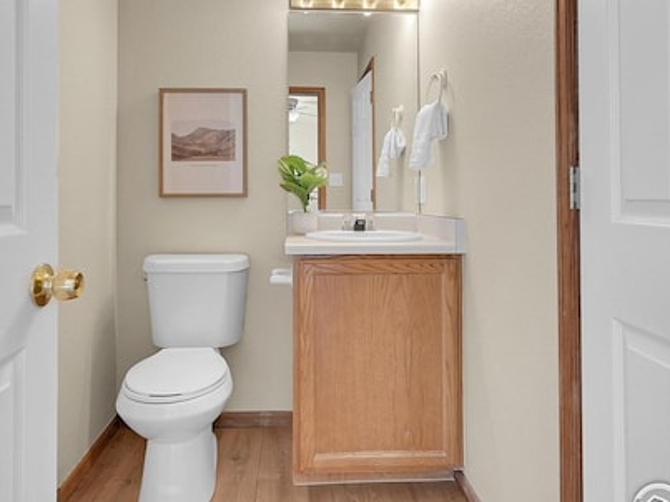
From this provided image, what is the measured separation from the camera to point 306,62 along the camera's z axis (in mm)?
2512

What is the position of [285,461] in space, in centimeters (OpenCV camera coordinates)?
(-22, 88, 224)

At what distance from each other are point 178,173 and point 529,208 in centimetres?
169

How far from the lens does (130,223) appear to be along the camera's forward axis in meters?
2.46

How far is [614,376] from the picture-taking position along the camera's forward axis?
1043 millimetres

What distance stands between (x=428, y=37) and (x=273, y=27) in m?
0.75

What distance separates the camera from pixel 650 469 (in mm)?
947

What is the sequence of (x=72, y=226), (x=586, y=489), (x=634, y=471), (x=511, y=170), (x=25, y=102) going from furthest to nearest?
(x=72, y=226) > (x=511, y=170) > (x=586, y=489) > (x=634, y=471) > (x=25, y=102)

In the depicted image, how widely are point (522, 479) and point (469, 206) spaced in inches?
33.9

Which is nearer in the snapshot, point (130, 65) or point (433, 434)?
point (433, 434)

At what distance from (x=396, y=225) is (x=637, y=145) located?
1626 mm

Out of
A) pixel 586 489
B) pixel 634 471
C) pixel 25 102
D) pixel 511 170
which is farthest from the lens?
pixel 511 170

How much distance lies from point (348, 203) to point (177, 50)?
3.71 feet

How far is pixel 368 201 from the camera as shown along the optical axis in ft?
8.48

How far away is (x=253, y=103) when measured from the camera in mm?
2500

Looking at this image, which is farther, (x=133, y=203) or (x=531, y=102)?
(x=133, y=203)

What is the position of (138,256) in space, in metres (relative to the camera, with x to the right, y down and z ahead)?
(-0.96, 0.02, 2.48)

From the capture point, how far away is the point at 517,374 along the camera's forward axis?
1.50 metres

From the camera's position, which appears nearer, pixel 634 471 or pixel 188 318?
pixel 634 471

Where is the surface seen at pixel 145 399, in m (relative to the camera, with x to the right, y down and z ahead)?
(-0.63, 0.48, 1.71)

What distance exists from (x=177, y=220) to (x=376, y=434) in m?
1.34

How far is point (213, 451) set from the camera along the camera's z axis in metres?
2.07

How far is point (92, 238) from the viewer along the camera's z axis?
2.16 meters
